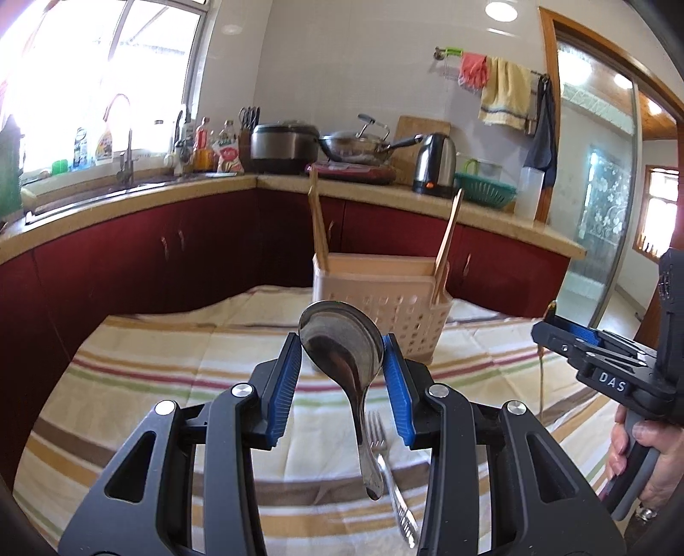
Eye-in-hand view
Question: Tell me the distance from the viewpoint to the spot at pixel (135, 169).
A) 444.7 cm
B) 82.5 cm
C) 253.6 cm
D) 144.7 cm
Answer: B

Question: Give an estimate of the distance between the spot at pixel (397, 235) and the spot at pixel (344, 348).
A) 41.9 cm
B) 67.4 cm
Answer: B

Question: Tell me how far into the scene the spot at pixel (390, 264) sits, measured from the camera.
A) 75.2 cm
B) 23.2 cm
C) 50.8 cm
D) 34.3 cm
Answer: D

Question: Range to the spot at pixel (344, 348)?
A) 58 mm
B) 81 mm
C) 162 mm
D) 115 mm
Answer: D

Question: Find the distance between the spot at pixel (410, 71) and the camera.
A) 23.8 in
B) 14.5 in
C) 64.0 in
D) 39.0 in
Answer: D

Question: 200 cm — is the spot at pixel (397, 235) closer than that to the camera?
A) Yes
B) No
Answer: A

